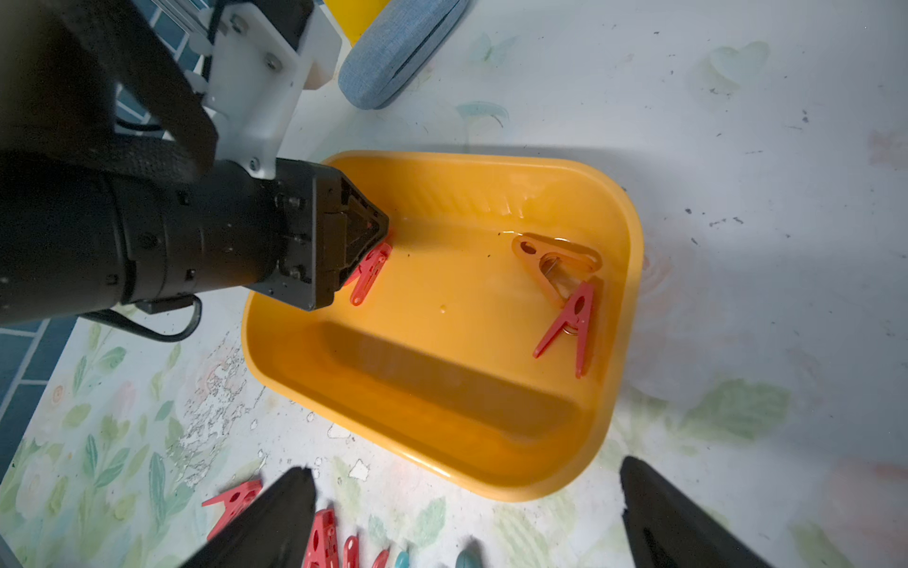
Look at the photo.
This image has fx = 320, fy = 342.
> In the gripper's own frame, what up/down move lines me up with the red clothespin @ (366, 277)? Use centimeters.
down: 2.4 cm
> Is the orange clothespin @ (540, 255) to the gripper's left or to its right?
right
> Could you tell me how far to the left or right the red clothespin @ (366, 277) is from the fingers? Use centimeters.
left: 8.0 cm
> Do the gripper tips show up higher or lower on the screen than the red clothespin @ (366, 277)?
lower
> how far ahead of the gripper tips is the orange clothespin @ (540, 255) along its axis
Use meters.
0.148 m
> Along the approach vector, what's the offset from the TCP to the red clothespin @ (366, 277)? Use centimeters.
18.9 cm
